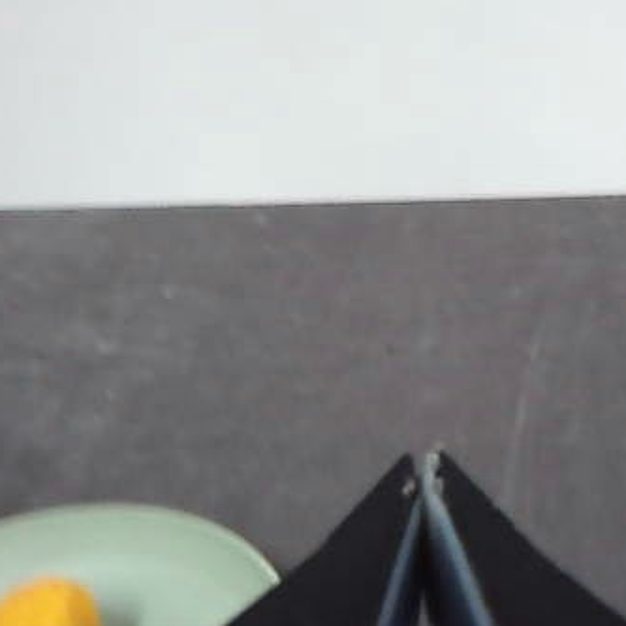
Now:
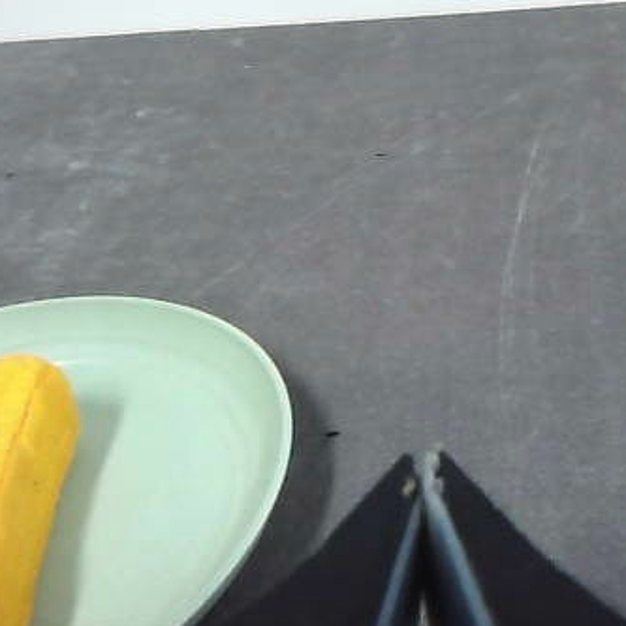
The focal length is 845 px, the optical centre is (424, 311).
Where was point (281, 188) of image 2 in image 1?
[296, 382]
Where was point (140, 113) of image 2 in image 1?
[167, 293]
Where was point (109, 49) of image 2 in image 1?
[140, 222]
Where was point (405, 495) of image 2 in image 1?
on the gripper
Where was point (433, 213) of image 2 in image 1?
[438, 416]
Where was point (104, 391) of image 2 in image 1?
[123, 606]
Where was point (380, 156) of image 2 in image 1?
[390, 351]
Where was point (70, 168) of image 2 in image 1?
[99, 351]
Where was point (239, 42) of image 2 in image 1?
[261, 219]
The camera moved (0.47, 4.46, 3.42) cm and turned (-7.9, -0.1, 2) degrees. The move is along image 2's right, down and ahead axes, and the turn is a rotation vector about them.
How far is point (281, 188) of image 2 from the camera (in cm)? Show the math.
In image 1: (296, 382)
Lens distortion: small
Without the rotation = (296, 382) rotated by (7.9, 0.1, -2) degrees = (298, 270)
Shift in y = 270 - 188 = 82 px
Pixels from centre = 270 - 311 = -41 px
Depth = (focal length * move down - pixels from centre * move ahead) / shift = (845 * 4.46 - (-41) * 3.42) / 82 = (3768.7 - (-140.22)) / 82 = 3908.92 / 82 = 47.7 cm
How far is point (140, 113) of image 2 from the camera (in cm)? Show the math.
In image 1: (167, 293)
Lens distortion: small
Without the rotation = (167, 293) rotated by (7.9, 0.1, -2) degrees = (163, 185)
Shift in y = 185 - 113 = 72 px
Pixels from centre = 185 - 311 = -126 px
Depth = (focal length * move down - pixels from centre * move ahead) / shift = (845 * 4.46 - (-126) * 3.42) / 72 = (3768.7 - (-430.92)) / 72 = 4199.62 / 72 = 58.3 cm
